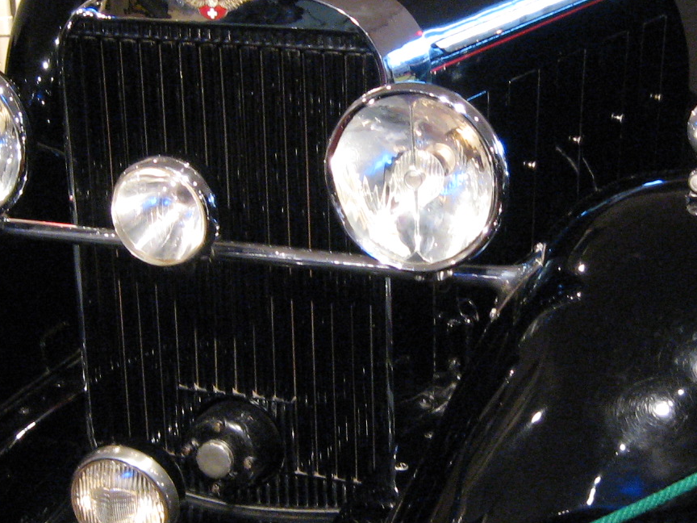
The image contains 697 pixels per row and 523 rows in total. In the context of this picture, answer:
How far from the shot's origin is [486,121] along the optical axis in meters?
1.98

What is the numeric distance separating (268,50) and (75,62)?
325 millimetres

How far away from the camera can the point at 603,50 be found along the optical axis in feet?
8.77

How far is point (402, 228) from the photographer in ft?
6.70

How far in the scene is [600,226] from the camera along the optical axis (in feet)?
6.96

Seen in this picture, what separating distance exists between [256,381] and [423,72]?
0.55 meters

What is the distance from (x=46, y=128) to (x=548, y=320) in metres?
1.32

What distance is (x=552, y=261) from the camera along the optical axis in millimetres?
2109

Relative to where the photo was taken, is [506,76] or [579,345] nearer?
[579,345]

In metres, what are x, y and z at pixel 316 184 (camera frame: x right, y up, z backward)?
(-0.05, 0.11, -2.20)

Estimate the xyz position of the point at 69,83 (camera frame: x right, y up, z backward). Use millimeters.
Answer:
(-429, 275, -2301)

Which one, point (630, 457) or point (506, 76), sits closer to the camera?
point (630, 457)

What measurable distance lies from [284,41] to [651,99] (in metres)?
1.01

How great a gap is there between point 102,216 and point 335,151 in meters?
0.50

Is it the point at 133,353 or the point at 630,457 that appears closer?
the point at 630,457

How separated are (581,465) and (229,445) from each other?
0.63 m

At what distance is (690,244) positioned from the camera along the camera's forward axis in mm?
2043

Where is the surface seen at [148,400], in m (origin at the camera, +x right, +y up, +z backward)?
(-0.32, -0.23, -2.43)

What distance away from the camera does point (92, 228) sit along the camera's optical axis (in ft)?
7.66

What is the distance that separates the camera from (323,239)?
223 cm

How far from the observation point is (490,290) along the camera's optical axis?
7.98 ft
